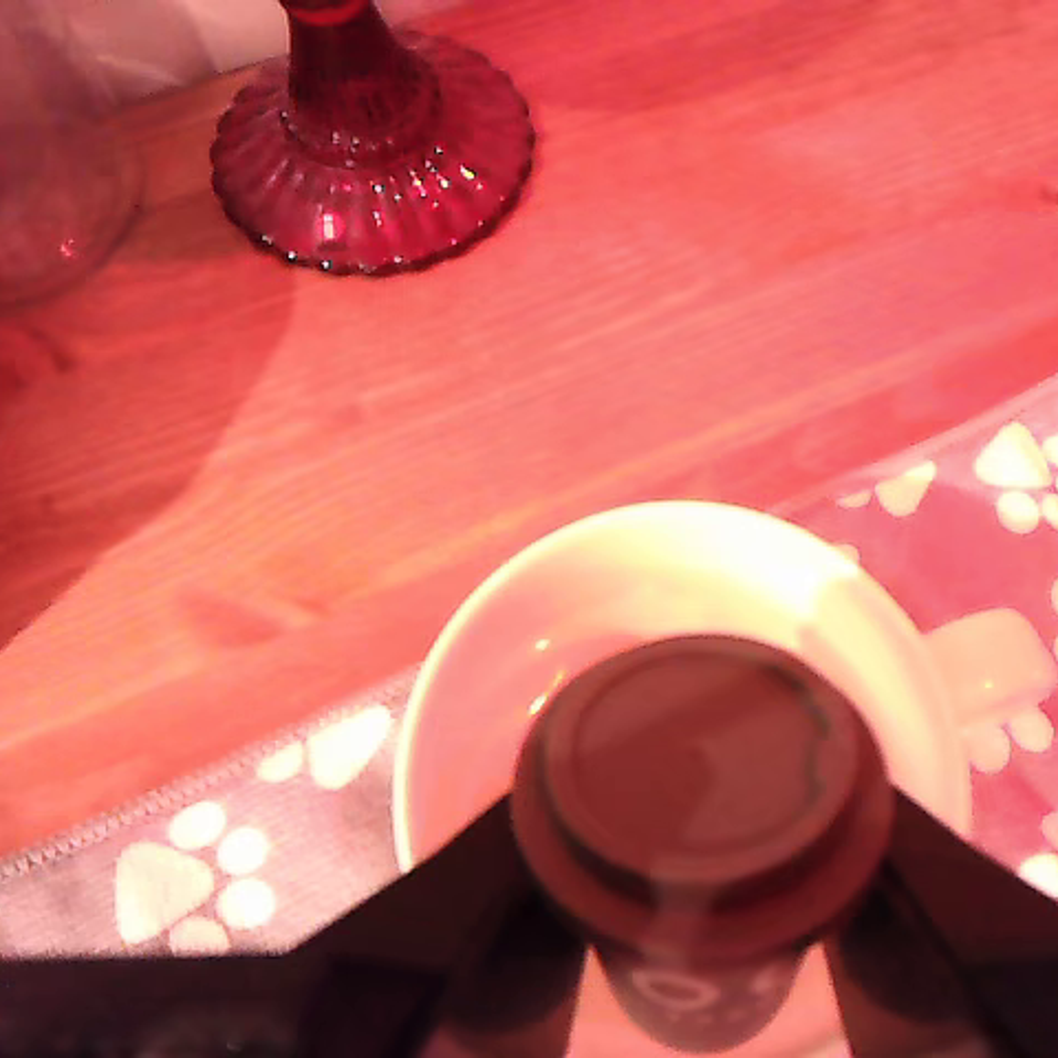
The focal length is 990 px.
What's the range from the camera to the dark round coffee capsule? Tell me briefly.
Roughly 8.6cm from the viewpoint.

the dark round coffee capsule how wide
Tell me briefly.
3.1cm, roughly.

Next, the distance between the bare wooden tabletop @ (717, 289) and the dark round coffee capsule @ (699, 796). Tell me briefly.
Roughly 21.0cm in a straight line.

